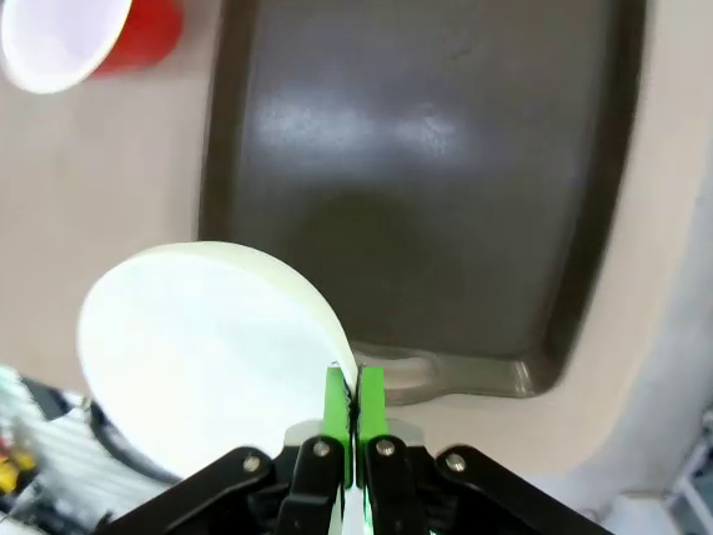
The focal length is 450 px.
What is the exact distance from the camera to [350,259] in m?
0.335

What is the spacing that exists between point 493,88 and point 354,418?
242 mm

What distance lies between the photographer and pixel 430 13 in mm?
273

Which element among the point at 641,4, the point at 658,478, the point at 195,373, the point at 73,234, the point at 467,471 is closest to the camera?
the point at 467,471

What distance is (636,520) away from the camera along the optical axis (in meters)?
1.436

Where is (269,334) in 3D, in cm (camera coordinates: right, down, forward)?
(-3.6, 2.7, 18.1)

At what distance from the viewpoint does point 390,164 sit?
31.0cm

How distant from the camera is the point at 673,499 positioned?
1528 millimetres

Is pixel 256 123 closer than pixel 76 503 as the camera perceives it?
Yes

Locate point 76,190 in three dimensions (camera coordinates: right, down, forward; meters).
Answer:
(-0.233, -0.064, 0.324)

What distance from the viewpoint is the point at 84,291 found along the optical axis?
35.4 cm

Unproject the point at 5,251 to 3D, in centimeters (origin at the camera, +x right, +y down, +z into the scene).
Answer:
(-34.0, -1.5, 34.6)

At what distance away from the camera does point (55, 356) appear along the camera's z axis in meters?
0.380

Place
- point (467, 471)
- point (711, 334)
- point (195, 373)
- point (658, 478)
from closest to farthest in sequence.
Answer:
point (467, 471) < point (195, 373) < point (711, 334) < point (658, 478)

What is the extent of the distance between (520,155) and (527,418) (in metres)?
0.234

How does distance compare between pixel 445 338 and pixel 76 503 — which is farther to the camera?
pixel 76 503

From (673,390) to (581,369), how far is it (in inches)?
57.63

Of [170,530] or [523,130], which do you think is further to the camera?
[523,130]

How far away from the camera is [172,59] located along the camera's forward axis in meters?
0.290

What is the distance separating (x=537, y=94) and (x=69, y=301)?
42.8 cm

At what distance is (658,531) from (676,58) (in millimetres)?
1999

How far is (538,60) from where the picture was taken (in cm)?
28.0

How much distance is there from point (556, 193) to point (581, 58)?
10.4 centimetres
